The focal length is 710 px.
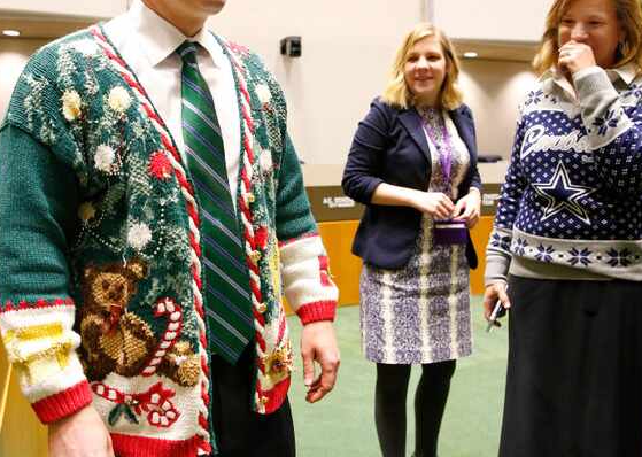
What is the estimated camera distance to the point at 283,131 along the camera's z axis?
3.95 feet

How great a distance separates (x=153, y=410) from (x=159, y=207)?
275 millimetres

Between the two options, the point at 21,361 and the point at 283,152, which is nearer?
the point at 21,361

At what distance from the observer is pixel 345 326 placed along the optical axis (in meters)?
5.05

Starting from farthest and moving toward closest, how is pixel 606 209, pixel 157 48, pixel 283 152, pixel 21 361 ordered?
pixel 606 209 → pixel 283 152 → pixel 157 48 → pixel 21 361

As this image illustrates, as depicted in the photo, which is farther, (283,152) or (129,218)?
(283,152)

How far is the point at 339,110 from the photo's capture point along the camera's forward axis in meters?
6.86

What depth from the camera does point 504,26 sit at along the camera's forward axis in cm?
745

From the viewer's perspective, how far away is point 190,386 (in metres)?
0.98

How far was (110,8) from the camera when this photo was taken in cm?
625

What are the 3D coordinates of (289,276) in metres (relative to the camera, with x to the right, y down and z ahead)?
(-0.05, 0.08, 1.24)

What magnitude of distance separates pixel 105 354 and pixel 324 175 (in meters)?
4.49

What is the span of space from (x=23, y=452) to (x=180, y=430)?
1.16m

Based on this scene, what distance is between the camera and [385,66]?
7.01m

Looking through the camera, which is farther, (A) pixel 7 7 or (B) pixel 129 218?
(A) pixel 7 7

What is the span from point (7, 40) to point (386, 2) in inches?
156

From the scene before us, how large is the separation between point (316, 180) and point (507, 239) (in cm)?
363

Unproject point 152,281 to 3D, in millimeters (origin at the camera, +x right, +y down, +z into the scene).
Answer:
(-228, 72, 962)

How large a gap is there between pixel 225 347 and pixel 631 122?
37.7 inches

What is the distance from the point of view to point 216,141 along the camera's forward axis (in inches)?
40.3

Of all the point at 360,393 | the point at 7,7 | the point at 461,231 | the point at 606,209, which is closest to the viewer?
the point at 606,209

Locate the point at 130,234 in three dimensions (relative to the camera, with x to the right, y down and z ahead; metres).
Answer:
(-0.26, 0.01, 0.95)

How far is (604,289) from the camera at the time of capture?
156 centimetres
